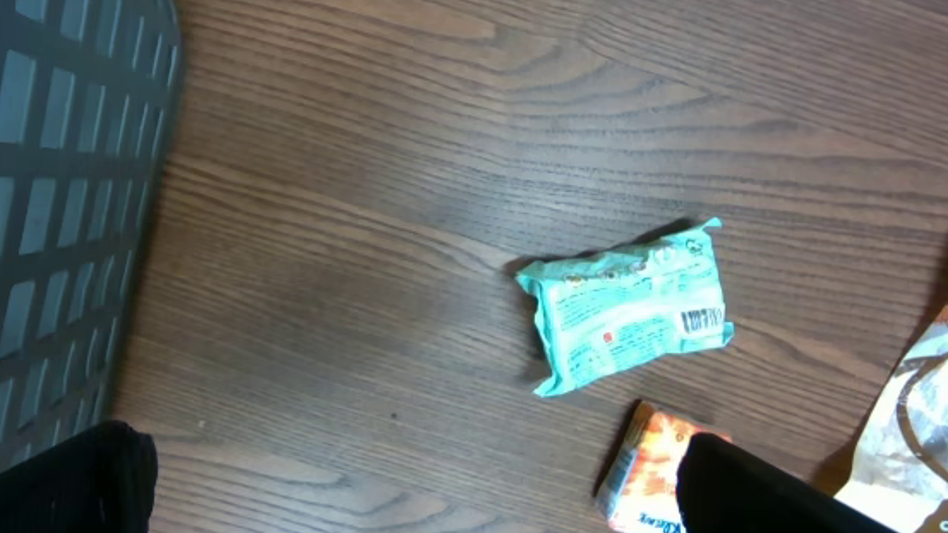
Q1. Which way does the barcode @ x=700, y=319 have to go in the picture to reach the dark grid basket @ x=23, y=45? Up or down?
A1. up

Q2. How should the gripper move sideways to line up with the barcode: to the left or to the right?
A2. right

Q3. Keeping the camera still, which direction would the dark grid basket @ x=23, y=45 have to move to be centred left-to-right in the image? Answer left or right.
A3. right

